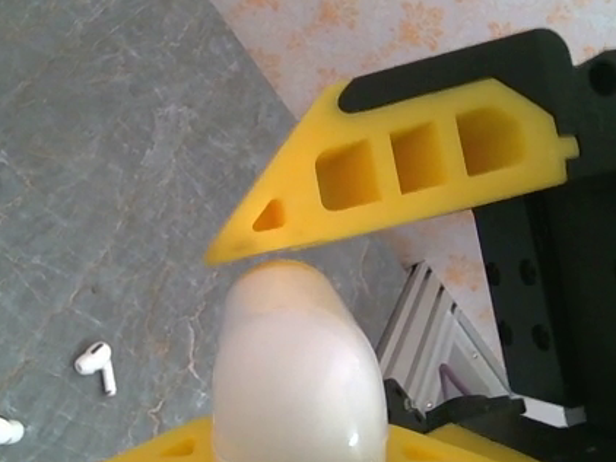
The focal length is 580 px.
Prompt: Looking at this photo, what's the depth of the white case @ (298, 385)? [mm]
Response: 62 millimeters.

Prompt: What is the distance between the camera and point (422, 198)? [mm]
Response: 98 millimeters.

Prompt: Can you tell how far point (400, 384) is from the camera? [mm]
Response: 598 millimeters.

Prompt: closer to camera: point (62, 235) or point (422, 290)?
Response: Point (62, 235).

Prompt: Where along the depth axis is point (316, 300), counting from the camera? [mm]
Response: 76 millimeters.

Prompt: Tell me the distance from the viewpoint to point (66, 252). [mm]
Response: 374 millimeters.

